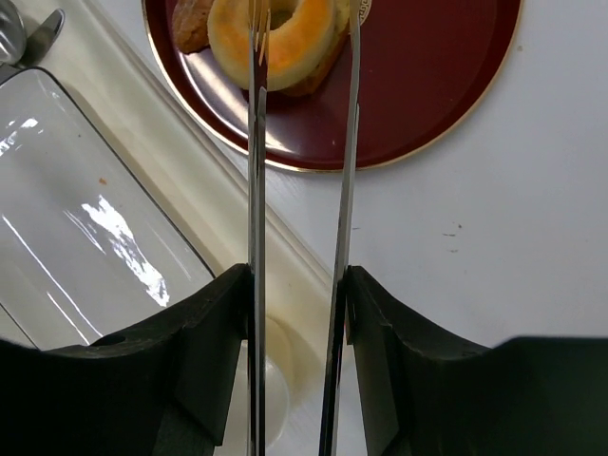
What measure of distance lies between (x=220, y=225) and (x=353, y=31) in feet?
0.631

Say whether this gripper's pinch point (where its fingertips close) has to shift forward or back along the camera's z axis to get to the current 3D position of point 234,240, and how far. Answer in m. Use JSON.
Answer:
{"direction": "forward", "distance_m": 0.168}

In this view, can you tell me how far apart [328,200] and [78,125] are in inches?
8.63

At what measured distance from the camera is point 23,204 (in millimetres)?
316

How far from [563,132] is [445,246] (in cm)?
14.0

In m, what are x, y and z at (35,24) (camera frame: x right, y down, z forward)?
(-0.239, -0.173, 0.319)

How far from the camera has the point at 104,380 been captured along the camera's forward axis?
5.0 cm

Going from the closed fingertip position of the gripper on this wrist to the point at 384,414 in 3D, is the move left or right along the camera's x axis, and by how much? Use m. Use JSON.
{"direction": "right", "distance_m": 0.021}

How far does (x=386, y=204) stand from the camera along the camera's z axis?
0.321m

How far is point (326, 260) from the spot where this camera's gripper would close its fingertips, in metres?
0.176

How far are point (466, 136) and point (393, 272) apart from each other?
0.132m

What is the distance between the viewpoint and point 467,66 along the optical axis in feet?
1.020

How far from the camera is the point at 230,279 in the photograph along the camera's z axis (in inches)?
4.95

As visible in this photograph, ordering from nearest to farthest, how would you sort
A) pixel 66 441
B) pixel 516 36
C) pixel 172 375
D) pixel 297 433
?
pixel 66 441 → pixel 172 375 → pixel 516 36 → pixel 297 433

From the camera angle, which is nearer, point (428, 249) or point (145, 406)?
point (145, 406)

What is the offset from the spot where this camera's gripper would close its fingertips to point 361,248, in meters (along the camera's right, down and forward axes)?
(0.048, 0.001, 0.174)

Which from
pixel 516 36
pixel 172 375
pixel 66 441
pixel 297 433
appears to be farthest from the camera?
pixel 297 433

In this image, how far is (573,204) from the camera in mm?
317

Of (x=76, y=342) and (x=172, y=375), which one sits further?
(x=76, y=342)

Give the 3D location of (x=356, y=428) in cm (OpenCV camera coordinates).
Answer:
(3.9, 18.1, 32.8)

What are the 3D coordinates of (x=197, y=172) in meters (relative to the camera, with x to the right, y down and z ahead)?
(-0.097, -0.044, 0.313)

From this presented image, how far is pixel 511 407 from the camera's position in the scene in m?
0.034

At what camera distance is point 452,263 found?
32.2 cm

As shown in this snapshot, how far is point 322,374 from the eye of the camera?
1.041 feet

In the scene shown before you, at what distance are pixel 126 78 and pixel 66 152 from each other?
81mm

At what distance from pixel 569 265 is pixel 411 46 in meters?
0.232

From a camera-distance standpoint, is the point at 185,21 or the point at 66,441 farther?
the point at 185,21
